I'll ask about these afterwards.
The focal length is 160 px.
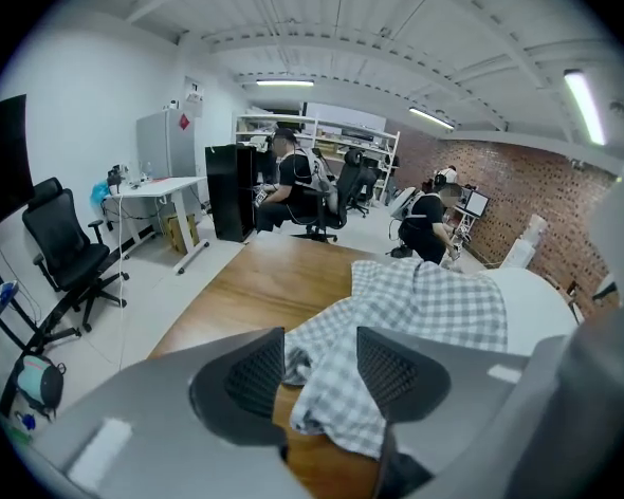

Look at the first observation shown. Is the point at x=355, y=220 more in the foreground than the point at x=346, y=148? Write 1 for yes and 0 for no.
1
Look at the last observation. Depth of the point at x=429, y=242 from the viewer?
4.4 ft
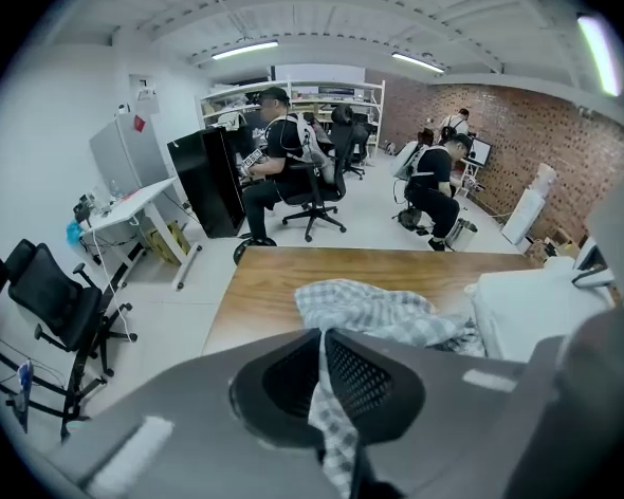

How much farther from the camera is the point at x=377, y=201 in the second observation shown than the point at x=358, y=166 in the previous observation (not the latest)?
1.7 ft
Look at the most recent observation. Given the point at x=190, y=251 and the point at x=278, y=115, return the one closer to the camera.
The point at x=278, y=115
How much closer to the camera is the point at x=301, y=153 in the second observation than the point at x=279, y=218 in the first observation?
1.6 ft
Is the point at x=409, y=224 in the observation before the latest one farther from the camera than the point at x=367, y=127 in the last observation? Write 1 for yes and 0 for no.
0
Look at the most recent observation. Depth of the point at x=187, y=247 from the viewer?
4.1 ft
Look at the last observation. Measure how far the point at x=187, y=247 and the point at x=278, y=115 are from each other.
4.3 ft
